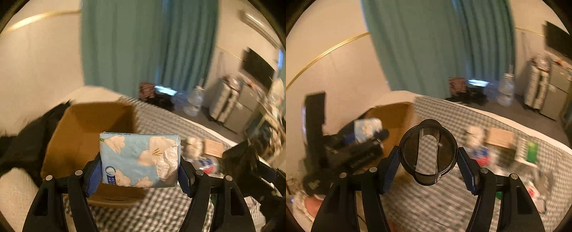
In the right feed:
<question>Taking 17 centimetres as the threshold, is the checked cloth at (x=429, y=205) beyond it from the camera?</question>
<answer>Yes.</answer>
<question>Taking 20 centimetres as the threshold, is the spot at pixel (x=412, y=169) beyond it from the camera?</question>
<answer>No.</answer>
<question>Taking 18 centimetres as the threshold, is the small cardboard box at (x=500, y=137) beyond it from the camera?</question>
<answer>Yes.</answer>
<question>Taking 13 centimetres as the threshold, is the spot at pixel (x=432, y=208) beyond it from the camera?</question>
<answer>Yes.</answer>
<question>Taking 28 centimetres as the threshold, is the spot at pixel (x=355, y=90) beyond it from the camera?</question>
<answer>Yes.</answer>
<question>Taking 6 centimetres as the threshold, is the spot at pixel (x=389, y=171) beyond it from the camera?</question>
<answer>Yes.</answer>
